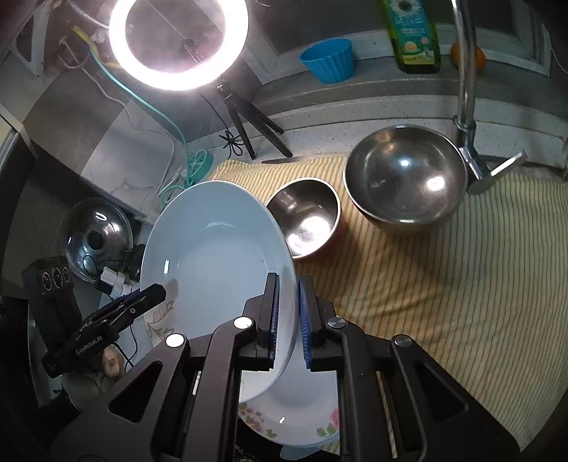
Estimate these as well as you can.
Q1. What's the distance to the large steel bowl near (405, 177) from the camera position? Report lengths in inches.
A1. Roughly 9.5 inches from the viewpoint.

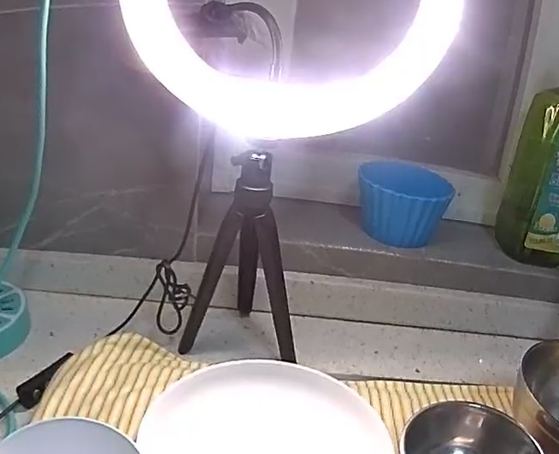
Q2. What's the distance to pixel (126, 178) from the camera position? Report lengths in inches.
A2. Roughly 21.1 inches from the viewpoint.

